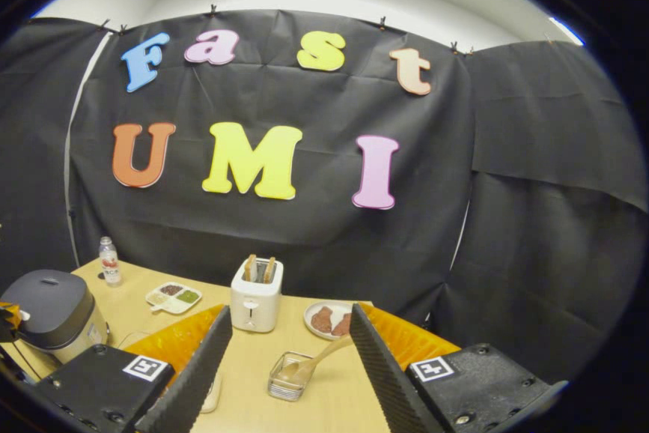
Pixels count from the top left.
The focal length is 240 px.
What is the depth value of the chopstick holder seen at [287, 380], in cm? Its depth is about 35.1 centimeters.
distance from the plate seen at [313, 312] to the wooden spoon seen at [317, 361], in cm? Best guess: 34.4 centimeters.
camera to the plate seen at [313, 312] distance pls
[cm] I'd say 70.9 centimeters.
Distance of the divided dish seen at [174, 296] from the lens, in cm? I'd say 68.4 centimeters.
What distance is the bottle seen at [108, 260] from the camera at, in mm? The camera is 621 millimeters from the bottle seen at [108, 260].
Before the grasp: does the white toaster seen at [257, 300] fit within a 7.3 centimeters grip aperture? Nope.
